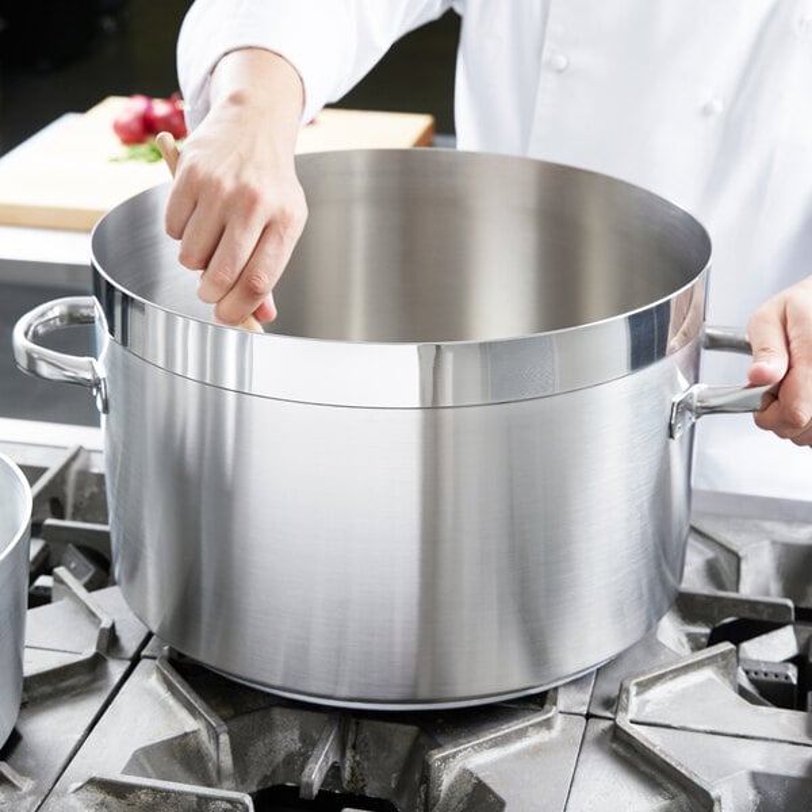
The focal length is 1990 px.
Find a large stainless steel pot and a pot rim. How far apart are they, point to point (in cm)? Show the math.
Large stainless steel pot: at (405, 432), depth ≈ 122.7 cm
Pot rim: at (399, 359), depth ≈ 121.6 cm
Offset across the image ≈ 4.5 cm
Depth offset = 122.7 − 121.6 = 1.1 cm
Straight-line distance = √(offset across the image² + depth offset²) = √(4.5² + 1.1²) = 4.6 cm
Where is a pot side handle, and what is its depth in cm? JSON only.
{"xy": [53, 357], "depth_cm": 138.6}
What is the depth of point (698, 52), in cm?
183.0
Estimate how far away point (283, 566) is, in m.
1.276
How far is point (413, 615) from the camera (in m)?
1.278
